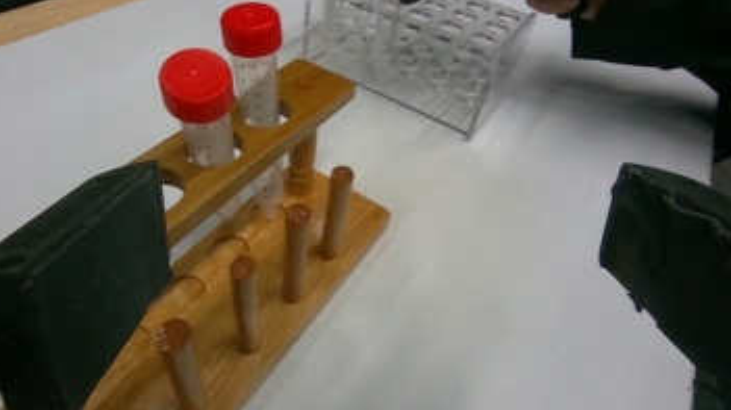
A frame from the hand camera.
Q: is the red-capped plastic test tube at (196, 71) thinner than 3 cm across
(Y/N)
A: Y
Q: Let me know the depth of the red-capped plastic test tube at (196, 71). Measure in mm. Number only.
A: 131
